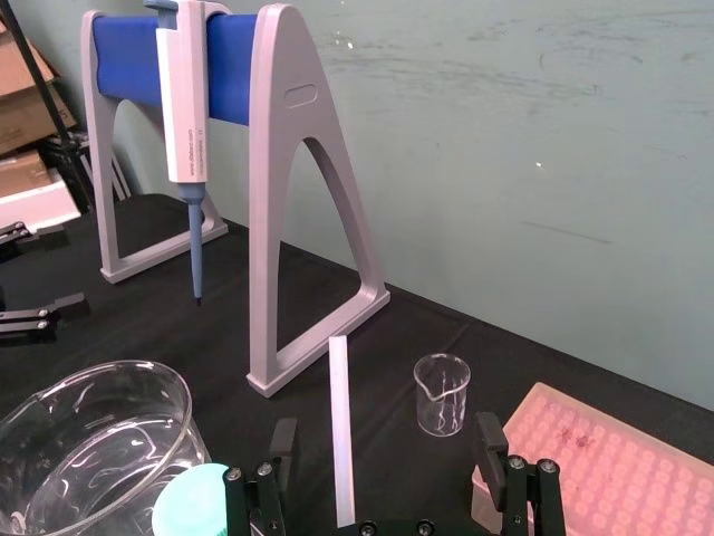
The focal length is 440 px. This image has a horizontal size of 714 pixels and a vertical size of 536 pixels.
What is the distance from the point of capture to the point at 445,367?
1.060 ft

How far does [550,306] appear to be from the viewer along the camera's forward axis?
2.204 ft

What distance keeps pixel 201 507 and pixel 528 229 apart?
57.8cm

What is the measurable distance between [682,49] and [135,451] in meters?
0.578

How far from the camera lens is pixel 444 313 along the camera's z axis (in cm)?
43.5

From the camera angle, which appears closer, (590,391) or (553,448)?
(553,448)

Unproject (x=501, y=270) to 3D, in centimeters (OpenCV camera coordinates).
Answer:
(22.2, -0.7, 69.8)

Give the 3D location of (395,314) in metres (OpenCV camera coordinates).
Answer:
(0.034, 0.039, 0.438)

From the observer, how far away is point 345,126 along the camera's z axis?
2.494 feet

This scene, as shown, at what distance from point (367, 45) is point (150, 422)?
1.983 feet

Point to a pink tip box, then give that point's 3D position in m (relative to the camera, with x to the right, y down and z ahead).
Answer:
(602,458), at (0.135, 0.102, 0.243)

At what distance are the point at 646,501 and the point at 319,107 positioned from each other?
0.301 m

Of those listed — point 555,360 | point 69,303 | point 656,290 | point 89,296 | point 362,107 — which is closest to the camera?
point 69,303

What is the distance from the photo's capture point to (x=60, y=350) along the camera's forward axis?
0.428 meters

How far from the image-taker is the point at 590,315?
0.634m

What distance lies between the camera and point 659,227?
518 millimetres

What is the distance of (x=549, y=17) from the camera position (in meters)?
0.488

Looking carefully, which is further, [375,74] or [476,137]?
[375,74]
